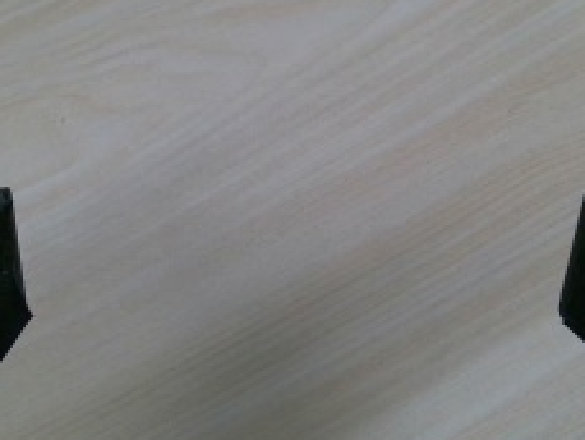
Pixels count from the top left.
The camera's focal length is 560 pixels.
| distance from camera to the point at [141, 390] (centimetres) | 15.8 |
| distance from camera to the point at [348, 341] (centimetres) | 16.5 |
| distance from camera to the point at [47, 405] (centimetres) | 15.5 |
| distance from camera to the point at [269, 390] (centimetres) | 16.0 |
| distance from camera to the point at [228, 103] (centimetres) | 18.2 |
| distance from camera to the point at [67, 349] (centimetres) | 16.0 |
